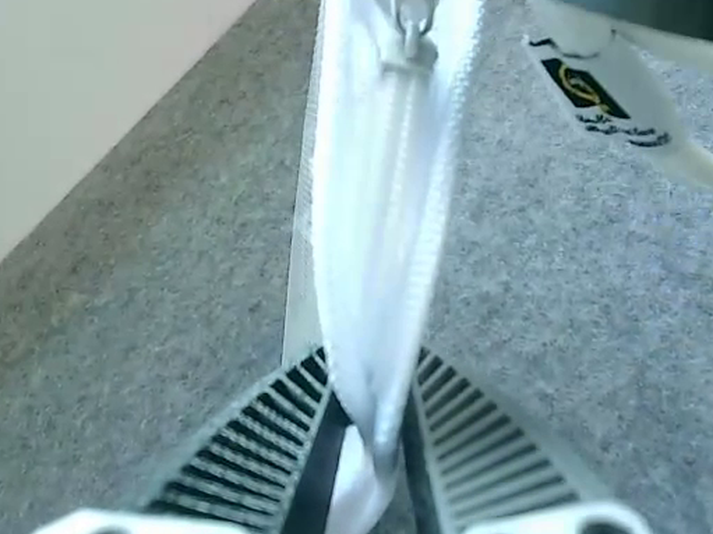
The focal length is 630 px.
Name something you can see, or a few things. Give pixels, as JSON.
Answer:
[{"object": "metal slider", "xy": [413, 13]}, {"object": "white label", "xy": [595, 94]}]

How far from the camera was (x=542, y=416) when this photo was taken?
247mm

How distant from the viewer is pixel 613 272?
0.869ft

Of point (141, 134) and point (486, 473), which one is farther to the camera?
point (141, 134)

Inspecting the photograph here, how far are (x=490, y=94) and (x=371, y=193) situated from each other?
10.66 inches

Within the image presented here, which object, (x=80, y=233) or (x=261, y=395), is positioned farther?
(x=80, y=233)

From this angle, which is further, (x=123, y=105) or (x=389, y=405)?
(x=123, y=105)

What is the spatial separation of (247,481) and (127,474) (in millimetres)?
248

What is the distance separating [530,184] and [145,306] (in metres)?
0.225

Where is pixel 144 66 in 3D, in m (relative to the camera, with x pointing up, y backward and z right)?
(0.149, -0.472, -0.157)

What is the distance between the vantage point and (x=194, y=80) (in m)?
0.480

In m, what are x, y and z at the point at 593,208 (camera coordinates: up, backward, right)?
(0.027, -0.285, 0.109)

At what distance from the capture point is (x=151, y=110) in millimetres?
481

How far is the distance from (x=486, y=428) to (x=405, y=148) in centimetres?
4.6

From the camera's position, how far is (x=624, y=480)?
224 millimetres

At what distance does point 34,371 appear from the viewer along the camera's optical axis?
14.86 inches

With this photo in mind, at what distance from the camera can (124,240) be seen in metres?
0.409

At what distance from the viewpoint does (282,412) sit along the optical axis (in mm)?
107
